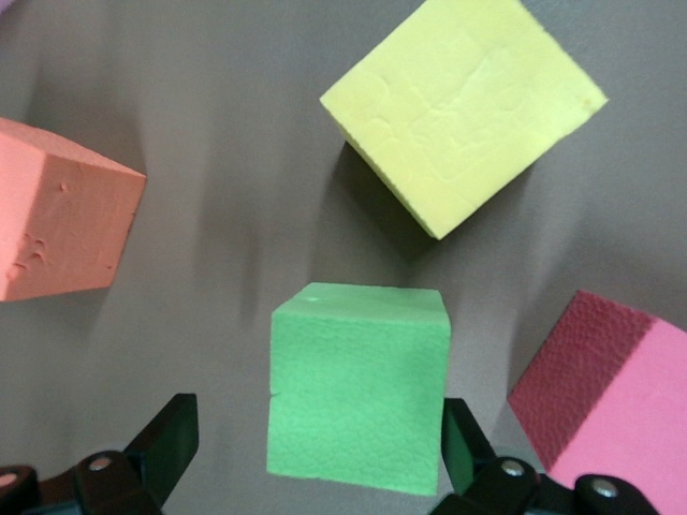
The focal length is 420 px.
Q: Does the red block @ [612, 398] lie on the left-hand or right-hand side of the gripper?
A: right
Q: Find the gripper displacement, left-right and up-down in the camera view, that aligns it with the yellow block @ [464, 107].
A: 4.6 cm to the right, 11.2 cm up
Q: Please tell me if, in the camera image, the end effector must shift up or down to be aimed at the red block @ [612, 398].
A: up
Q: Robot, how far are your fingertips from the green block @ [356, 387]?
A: 3.4 cm
